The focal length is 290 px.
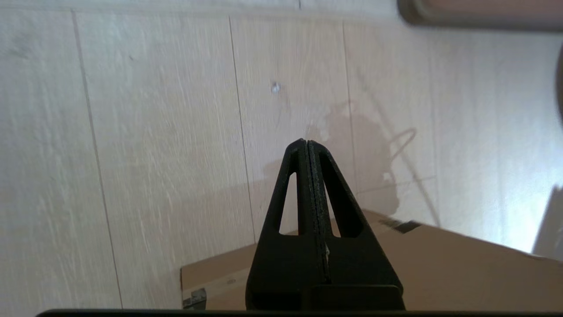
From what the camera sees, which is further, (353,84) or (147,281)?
(353,84)

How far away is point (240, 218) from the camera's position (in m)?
0.36

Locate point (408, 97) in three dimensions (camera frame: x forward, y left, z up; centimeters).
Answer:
(45.8, -20.8, 10.3)

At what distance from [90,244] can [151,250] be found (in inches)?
2.40

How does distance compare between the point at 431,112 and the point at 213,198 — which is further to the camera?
the point at 431,112

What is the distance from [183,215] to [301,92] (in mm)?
216

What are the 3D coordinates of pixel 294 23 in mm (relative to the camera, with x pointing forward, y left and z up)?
(376, -21, 181)

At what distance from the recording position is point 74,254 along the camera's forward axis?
30.1 cm

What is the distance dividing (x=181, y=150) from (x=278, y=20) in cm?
20.4

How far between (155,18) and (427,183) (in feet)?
1.53

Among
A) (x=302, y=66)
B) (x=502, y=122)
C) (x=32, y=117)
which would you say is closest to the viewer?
(x=32, y=117)

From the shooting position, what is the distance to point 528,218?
59.8 cm

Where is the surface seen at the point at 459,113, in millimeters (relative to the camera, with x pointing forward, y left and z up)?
(505, -321, 85)

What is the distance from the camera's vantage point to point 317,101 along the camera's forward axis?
1.302ft

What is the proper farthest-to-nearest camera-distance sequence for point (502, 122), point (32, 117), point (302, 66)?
point (502, 122), point (302, 66), point (32, 117)

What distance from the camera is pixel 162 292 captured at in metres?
0.33

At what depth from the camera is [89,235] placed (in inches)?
12.00

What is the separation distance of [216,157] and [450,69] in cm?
42.7

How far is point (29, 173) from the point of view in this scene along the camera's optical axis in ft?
0.93

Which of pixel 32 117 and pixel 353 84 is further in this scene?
pixel 353 84

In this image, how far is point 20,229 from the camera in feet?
0.93

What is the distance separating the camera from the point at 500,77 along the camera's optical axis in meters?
0.54

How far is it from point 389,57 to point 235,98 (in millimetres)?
254
